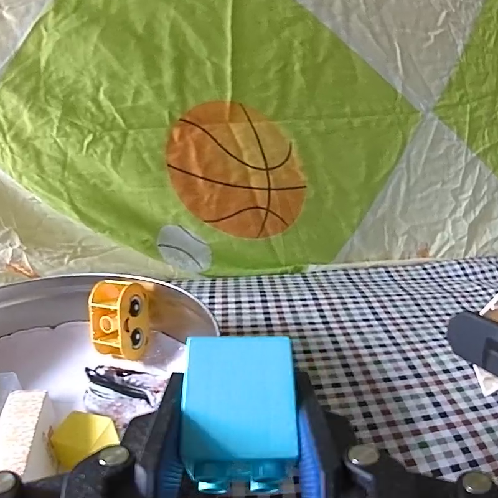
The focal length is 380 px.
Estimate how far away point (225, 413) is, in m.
0.10
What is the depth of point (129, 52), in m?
0.33
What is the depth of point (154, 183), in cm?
39.5
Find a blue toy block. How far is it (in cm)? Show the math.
Pixel: (237, 400)
Edge pixels: (182, 415), (296, 415)
Apparent size = 296 − 182 = 114 px
True size ≈ 3.1 cm
Depth = focal length × true size / apparent size = 380 × 3.1 / 114 = 10.3 cm
